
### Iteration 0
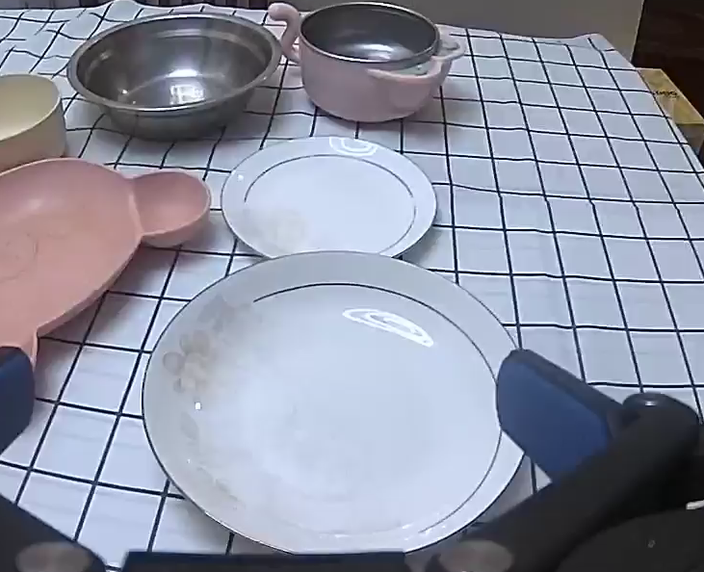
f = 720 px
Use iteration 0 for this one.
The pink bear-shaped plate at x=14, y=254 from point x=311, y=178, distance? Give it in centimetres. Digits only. 22.7
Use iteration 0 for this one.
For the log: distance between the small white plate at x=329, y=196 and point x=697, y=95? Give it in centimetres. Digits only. 213.1

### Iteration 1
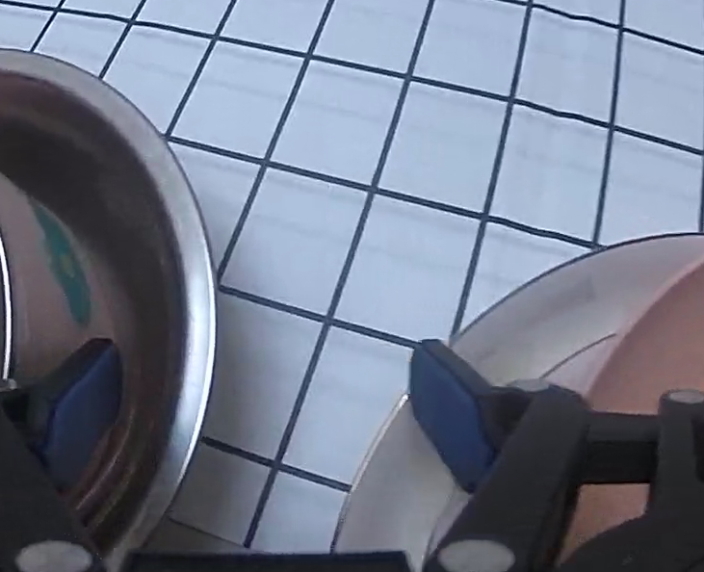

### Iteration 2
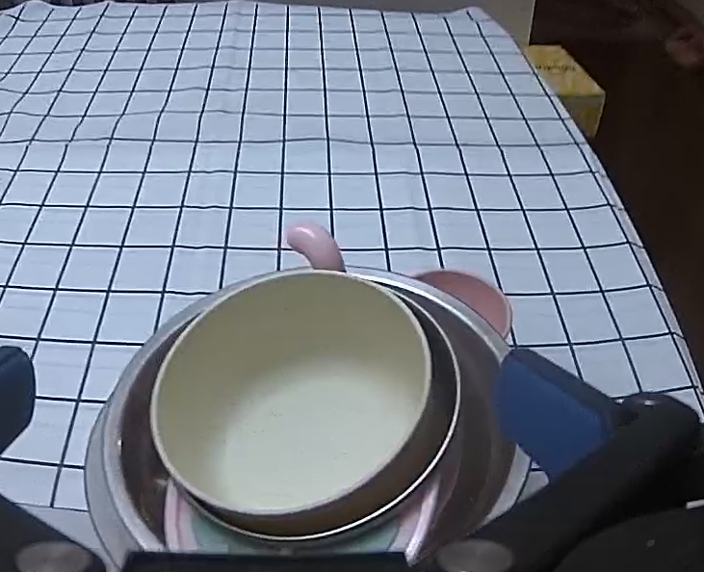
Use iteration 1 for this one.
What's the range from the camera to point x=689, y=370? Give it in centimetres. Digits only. 17.8
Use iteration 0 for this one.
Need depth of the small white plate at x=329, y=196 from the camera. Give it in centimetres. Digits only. 52.6
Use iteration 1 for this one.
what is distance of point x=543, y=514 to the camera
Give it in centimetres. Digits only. 7.0
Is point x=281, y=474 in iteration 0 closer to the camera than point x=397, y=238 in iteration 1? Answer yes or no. no
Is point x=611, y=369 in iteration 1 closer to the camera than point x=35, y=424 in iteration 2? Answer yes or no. yes
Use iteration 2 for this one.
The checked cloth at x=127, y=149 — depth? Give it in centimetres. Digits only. 57.9
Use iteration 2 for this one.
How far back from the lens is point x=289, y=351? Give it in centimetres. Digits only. 29.8
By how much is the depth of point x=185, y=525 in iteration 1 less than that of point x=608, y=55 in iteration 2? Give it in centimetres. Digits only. 226.3
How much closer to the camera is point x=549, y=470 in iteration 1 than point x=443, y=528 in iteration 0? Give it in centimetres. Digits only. 24.7
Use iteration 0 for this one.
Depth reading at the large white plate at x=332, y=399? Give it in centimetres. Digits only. 39.6
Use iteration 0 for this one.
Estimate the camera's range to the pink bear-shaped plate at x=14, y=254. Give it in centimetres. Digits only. 45.8
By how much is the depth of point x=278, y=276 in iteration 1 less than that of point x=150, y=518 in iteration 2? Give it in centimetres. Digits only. 4.4
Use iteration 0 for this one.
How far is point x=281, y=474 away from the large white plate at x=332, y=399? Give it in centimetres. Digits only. 5.6
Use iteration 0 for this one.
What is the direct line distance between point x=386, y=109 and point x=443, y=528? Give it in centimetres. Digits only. 35.8
